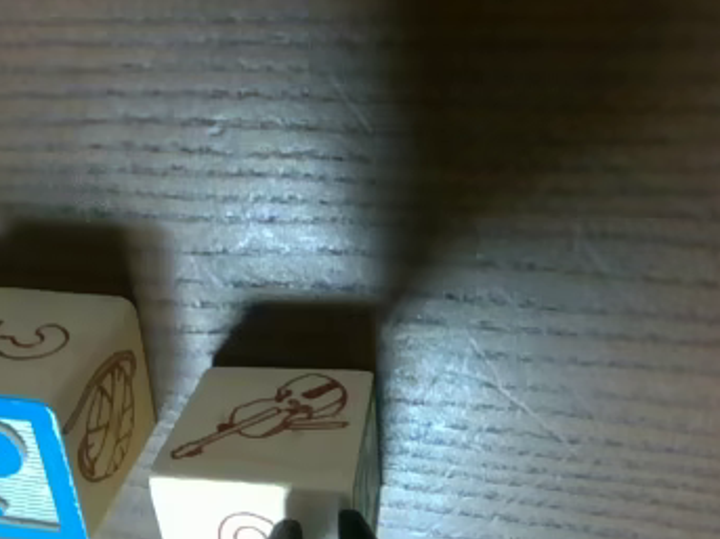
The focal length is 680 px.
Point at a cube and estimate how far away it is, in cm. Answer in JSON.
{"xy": [17, 412], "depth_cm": 9.7}
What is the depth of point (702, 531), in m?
0.121
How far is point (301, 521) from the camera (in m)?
0.096
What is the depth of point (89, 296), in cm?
12.0
